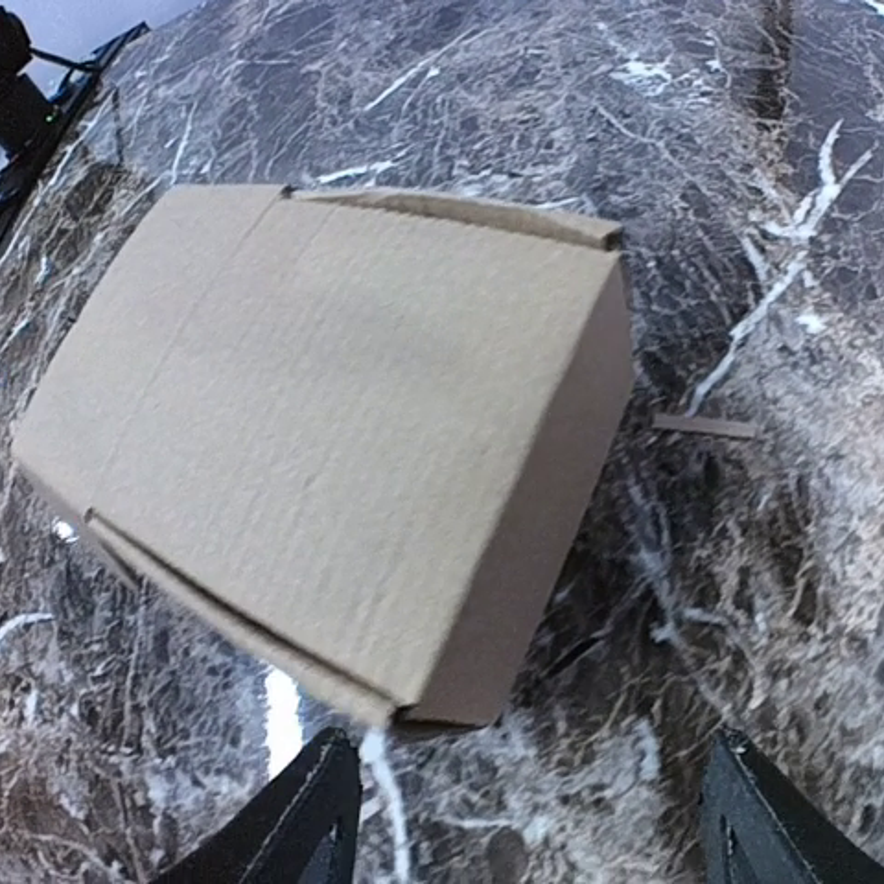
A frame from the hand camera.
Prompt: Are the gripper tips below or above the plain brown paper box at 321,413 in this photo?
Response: In the photo, the gripper tips are below the plain brown paper box at 321,413.

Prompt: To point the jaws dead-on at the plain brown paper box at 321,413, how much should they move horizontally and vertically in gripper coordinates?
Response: Move the gripper 4.5 cm to the left and 3.7 cm up.

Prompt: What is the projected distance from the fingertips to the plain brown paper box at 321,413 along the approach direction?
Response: Roughly 5.7 cm.

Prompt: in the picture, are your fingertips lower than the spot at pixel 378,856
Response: No.

